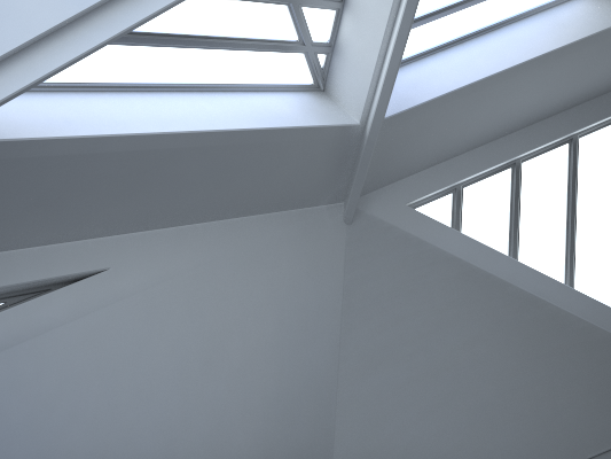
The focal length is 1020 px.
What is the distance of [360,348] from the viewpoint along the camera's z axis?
780 inches

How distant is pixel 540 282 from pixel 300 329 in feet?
17.5

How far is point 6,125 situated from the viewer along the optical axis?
12.9m

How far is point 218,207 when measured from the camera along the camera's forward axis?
56.2 feet

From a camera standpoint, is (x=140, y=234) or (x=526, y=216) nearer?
(x=140, y=234)

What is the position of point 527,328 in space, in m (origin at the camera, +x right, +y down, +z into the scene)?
(4.52, 2.01, 20.52)

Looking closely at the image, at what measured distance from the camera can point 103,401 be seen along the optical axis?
14871mm

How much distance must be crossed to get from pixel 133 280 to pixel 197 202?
1.80 m

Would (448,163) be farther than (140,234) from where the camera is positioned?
Yes

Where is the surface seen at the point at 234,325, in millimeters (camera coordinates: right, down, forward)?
(-1214, 1638, 17318)

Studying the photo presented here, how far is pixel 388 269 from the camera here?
2021 centimetres

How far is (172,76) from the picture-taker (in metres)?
15.8

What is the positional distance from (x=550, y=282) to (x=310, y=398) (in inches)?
225

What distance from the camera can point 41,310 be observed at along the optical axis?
560 inches

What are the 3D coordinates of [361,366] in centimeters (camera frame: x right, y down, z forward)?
(110, 268, 1973)

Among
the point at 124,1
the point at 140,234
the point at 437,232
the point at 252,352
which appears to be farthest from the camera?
the point at 437,232

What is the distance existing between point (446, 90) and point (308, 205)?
3.35 m

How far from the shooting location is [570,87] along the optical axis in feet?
68.9

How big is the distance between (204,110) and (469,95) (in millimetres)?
5953

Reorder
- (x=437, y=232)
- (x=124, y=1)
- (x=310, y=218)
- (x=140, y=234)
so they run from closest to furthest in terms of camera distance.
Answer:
1. (x=124, y=1)
2. (x=140, y=234)
3. (x=310, y=218)
4. (x=437, y=232)

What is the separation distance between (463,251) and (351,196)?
107 inches

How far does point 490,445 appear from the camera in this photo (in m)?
19.9
